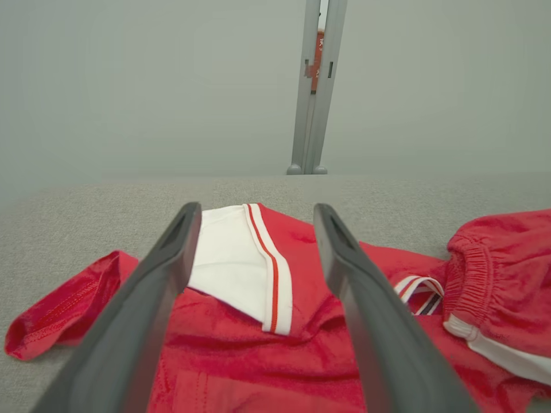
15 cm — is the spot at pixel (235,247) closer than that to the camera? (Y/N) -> N
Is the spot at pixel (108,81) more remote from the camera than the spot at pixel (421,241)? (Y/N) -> Y
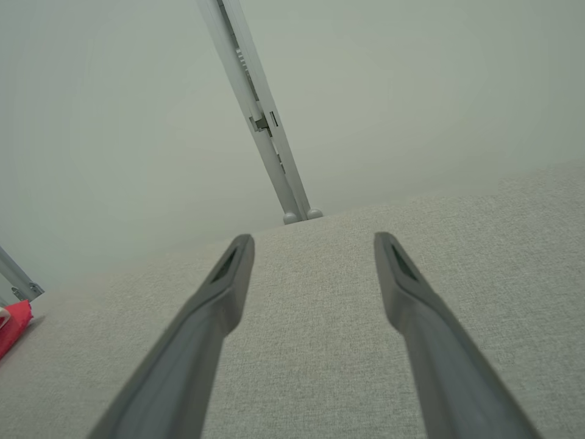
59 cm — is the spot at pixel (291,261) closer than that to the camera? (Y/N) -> Y
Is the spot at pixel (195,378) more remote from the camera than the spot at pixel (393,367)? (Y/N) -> N
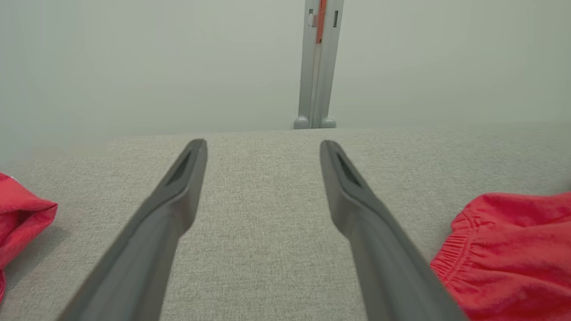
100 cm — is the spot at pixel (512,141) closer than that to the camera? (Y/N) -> Y
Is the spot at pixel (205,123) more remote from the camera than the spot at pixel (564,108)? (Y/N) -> N
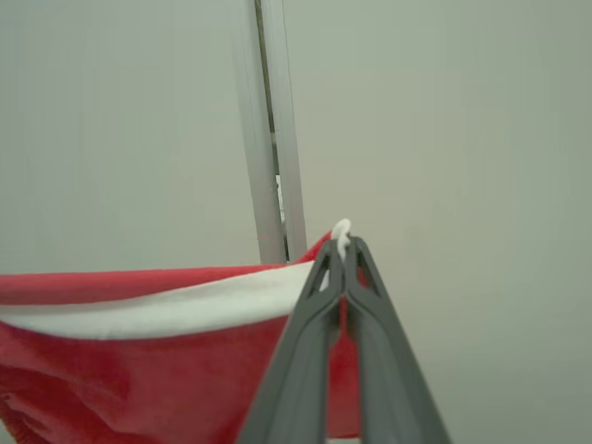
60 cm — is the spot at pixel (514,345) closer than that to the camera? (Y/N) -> Y
